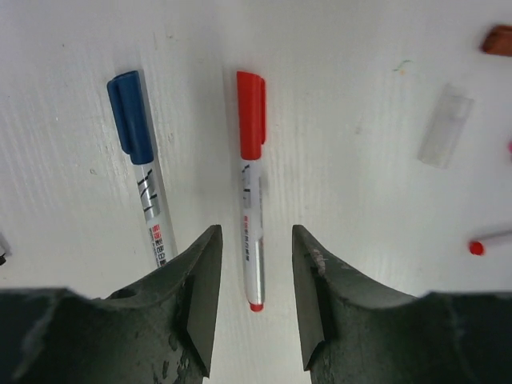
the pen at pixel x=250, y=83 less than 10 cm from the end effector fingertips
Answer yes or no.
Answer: yes
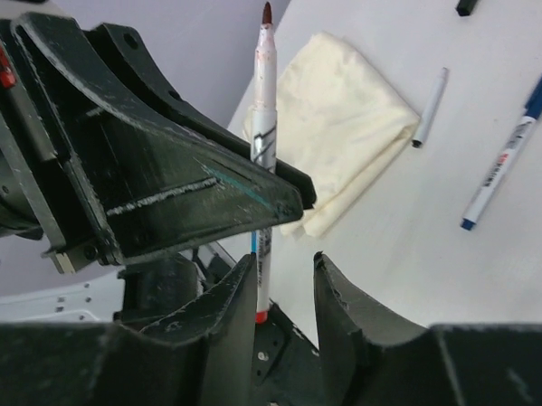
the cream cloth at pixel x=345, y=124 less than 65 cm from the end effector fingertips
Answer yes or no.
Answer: yes
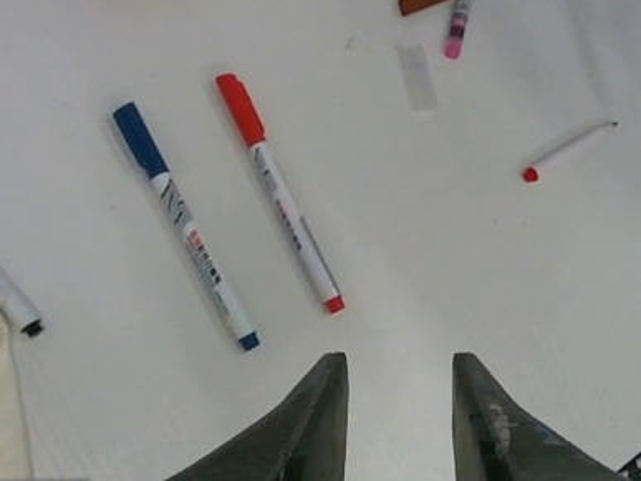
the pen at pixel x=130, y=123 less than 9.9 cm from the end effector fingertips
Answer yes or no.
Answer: no
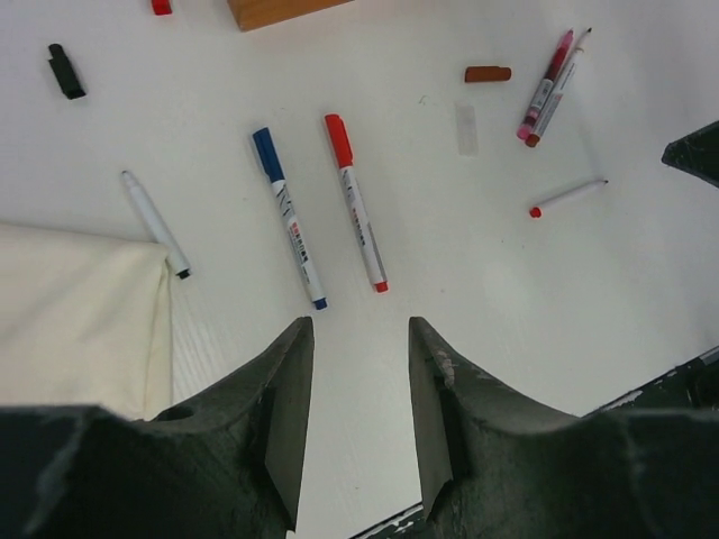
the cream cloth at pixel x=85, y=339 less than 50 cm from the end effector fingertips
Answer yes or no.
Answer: yes
